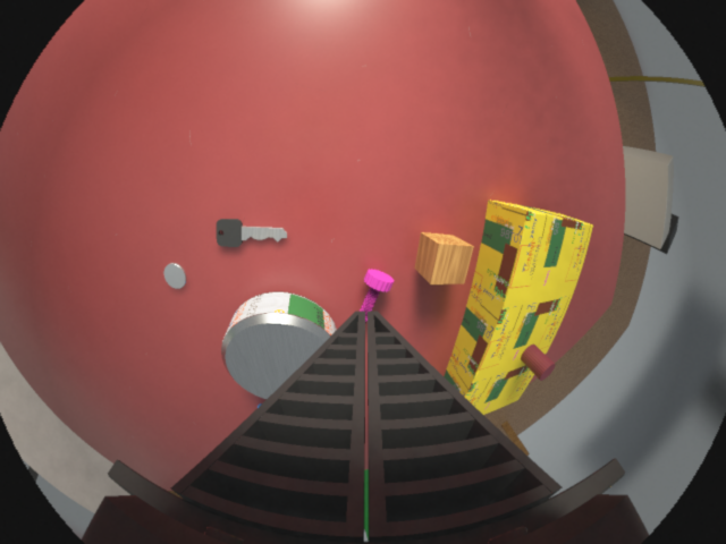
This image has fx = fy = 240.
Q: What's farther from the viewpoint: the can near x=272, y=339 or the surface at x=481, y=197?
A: The surface at x=481, y=197
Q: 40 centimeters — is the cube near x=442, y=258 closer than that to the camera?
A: Yes
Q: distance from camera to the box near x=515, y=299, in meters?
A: 0.155 meters
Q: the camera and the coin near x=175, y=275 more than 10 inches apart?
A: No
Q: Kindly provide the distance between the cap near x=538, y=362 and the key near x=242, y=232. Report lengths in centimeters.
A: 26.1 centimeters
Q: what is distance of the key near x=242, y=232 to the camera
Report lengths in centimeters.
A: 13.9 centimeters
